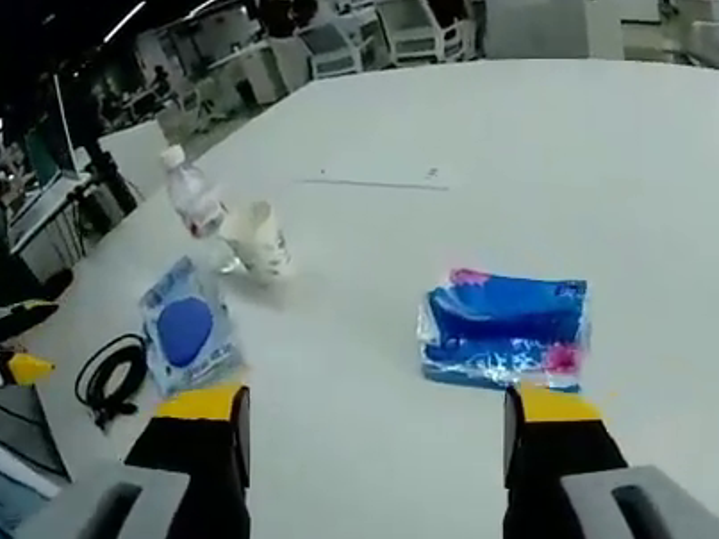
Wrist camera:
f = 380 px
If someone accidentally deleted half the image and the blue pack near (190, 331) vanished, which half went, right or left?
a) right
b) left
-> b)
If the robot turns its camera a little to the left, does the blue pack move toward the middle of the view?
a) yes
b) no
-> a)
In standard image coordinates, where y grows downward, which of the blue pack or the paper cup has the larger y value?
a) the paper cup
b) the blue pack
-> b)
